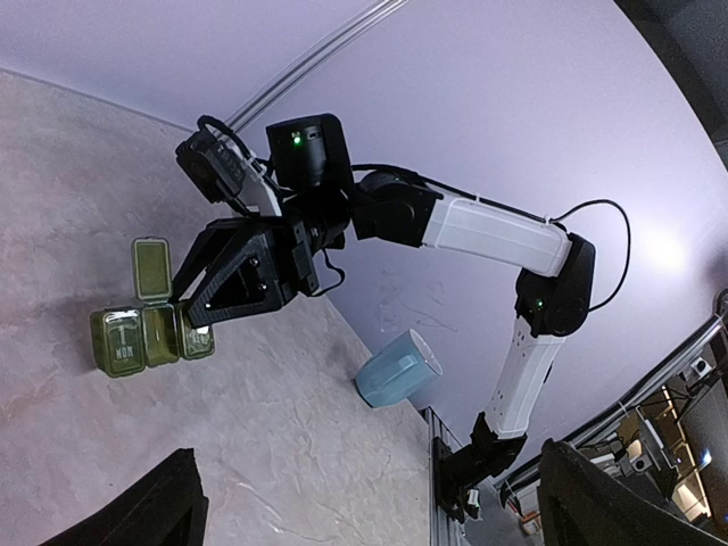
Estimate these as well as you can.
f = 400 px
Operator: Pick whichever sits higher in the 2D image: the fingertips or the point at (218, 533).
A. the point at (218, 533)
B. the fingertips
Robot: B
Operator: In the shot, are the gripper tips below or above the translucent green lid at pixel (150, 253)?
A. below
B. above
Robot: A
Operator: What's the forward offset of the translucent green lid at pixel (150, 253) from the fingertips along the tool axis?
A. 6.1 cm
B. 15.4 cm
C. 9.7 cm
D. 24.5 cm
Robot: B
